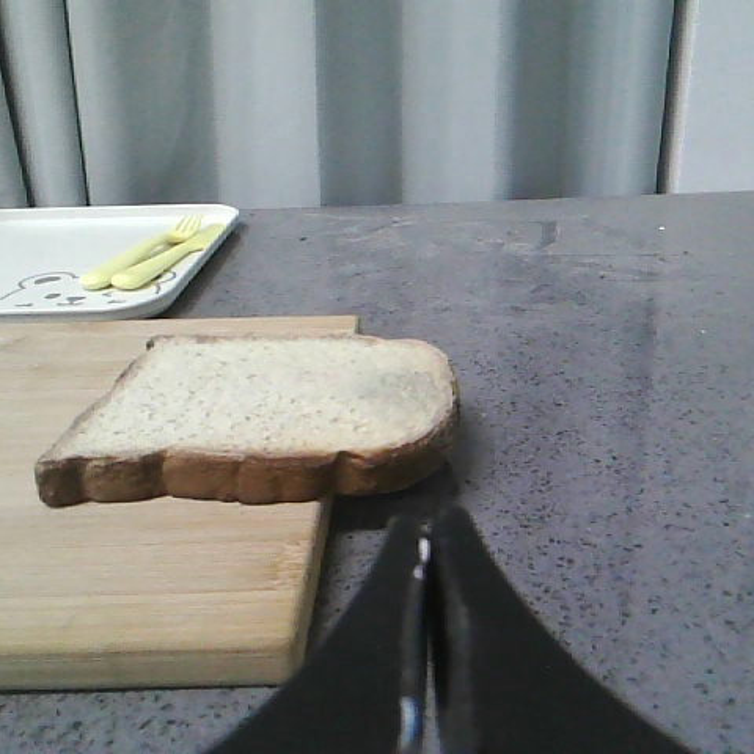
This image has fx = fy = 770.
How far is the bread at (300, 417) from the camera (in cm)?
27.9
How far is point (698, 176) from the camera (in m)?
0.739
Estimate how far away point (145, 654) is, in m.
0.203
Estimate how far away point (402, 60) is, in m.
0.752
